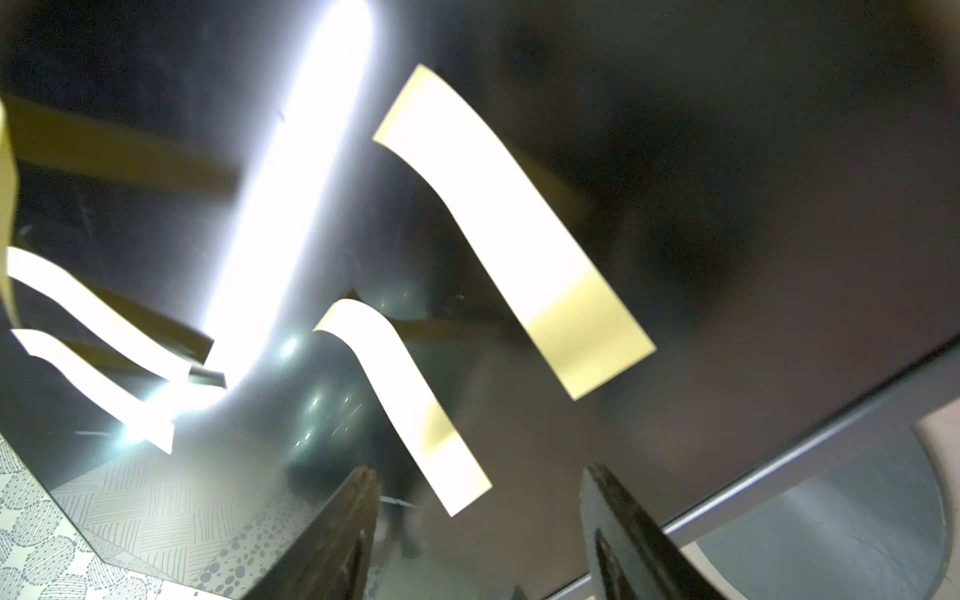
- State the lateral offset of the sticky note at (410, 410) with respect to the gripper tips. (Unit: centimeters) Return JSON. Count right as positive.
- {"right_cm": -2.2}
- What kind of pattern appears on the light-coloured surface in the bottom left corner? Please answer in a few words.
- Rounded shapes filled with fine lines or dots
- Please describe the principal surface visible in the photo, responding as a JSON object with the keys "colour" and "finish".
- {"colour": "black", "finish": "glossy and reflective"}
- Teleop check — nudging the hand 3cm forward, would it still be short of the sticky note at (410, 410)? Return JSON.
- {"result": false}
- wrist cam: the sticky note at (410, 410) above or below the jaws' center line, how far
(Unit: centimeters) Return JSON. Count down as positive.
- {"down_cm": -0.9}
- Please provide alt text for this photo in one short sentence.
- Curled pale yellow paper strips are attached to a shiny dark panel, with two dark gripper fingers at the bottom edge.
